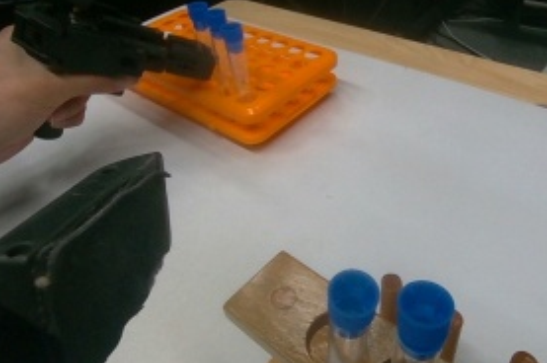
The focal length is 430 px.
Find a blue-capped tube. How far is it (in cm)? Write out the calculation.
Pixel: (352, 287)
Edges: (330, 319), (372, 319)
Apparent size = 372 - 330 = 42 px
True size: about 1.3 cm
Depth = focal length * true size / apparent size = 430 * 1.3 / 42 = 13.3 cm
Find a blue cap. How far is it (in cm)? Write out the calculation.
Pixel: (425, 298)
Edges: (425, 281), (425, 358)
Apparent size = 358 - 281 = 77 px
True size: about 2.2 cm
Depth = focal length * true size / apparent size = 430 * 2.2 / 77 = 12.3 cm
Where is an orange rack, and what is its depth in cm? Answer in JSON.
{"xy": [291, 64], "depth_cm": 40.5}
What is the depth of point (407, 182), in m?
0.339
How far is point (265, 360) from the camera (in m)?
0.239
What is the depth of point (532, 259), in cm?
27.6
